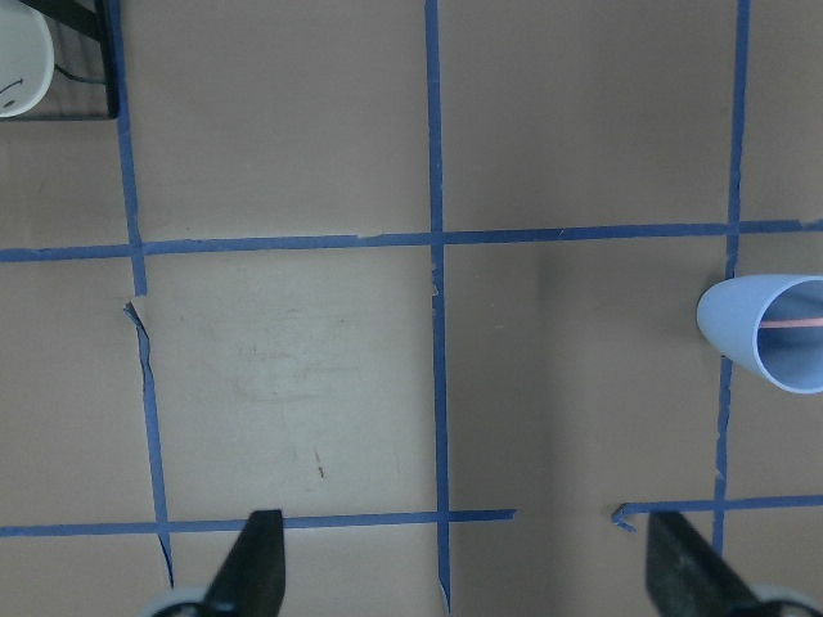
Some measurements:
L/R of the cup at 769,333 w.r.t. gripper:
Right.
